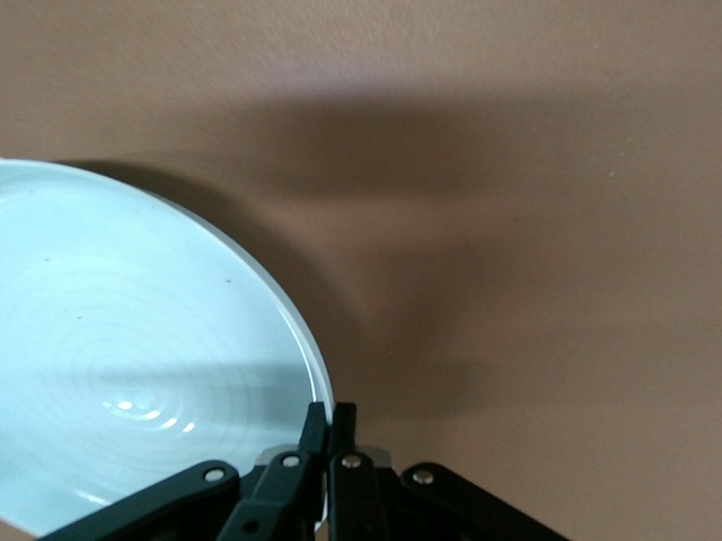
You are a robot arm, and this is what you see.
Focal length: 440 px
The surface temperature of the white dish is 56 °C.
The plate at (125, 351) to the spot at pixel (540, 395), how far? (Unit: metres)
0.167m
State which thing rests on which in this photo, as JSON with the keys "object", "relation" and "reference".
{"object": "round white dish", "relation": "on", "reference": "brown surface"}
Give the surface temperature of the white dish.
56 °C
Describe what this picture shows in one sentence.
A black robotic gripper is closed at the edge of a shiny, pale bluish-white round dish on a plain brown surface with soft shadows.
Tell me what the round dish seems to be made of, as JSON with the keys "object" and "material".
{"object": "round dish", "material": "glazed ceramic"}
